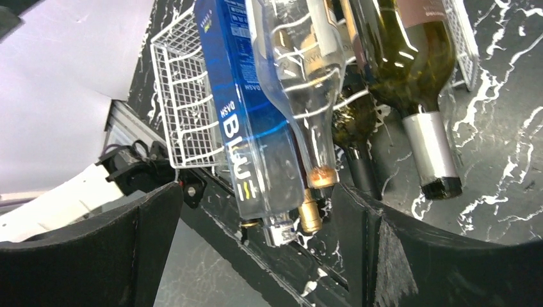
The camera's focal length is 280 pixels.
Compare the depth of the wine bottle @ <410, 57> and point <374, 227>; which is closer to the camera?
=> point <374, 227>
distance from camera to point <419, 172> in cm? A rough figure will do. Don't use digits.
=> twenty-three centimetres
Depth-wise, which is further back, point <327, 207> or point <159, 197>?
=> point <327, 207>
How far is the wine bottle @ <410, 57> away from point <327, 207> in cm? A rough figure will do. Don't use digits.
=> twenty-seven centimetres
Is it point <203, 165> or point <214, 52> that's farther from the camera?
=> point <203, 165>
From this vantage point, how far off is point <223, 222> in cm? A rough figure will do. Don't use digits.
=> fifty-five centimetres
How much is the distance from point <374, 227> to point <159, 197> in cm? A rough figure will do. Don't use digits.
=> nine centimetres
